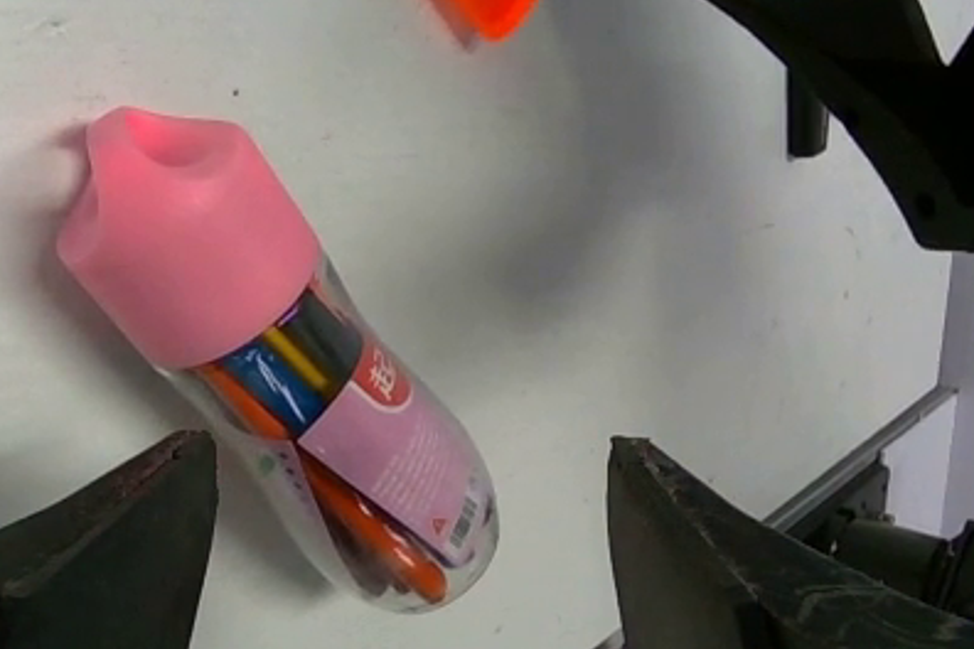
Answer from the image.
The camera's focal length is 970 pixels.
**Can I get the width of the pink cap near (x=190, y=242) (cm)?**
Around 4.7 cm.

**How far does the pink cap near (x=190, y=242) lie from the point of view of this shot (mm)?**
Around 168 mm.

